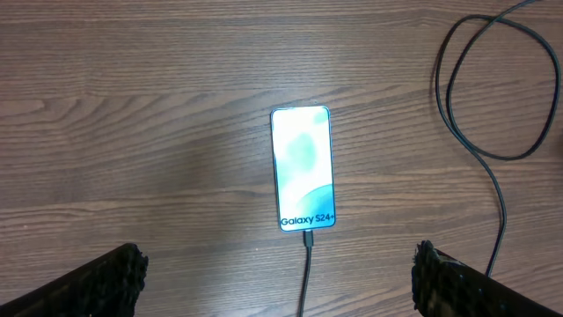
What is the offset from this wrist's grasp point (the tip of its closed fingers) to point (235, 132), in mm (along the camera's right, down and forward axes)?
(-59, -67, 268)

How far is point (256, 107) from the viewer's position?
1.199 feet

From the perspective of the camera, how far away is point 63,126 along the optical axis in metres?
0.335

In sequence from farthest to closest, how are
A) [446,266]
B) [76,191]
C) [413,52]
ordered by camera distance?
1. [413,52]
2. [76,191]
3. [446,266]

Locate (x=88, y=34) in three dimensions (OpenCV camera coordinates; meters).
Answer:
(-0.229, -0.147, 0.334)

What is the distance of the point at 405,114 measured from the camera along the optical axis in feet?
1.295

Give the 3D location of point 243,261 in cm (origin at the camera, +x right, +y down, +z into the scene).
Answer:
(-5.1, 13.4, 37.2)

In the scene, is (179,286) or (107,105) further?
(179,286)

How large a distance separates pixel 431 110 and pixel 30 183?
1.706 feet

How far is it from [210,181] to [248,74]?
144 millimetres

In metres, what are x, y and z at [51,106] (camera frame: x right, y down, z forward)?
(-0.271, -0.062, 0.332)

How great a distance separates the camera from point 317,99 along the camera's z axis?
0.376 m

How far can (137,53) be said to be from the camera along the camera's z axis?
1.124ft

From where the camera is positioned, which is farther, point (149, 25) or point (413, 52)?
point (413, 52)

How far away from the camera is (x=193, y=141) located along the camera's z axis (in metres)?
0.356

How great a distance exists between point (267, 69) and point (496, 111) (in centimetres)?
33.9

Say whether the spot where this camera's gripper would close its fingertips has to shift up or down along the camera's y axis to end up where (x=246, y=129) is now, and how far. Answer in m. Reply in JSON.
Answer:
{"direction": "up", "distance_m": 0.071}

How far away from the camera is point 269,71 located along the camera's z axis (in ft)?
1.200

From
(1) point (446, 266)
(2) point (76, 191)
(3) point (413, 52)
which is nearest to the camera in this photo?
(1) point (446, 266)

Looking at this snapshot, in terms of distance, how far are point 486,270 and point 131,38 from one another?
586mm

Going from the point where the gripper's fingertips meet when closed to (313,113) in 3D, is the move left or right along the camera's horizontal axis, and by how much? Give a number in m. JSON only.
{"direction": "right", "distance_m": 0.041}

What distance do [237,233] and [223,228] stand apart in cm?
1.9

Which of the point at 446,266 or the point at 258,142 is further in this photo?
the point at 258,142

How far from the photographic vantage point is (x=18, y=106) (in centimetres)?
32.7

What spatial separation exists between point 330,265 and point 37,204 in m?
0.371

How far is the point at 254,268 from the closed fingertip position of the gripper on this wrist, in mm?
302

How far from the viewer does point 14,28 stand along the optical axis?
0.323 meters
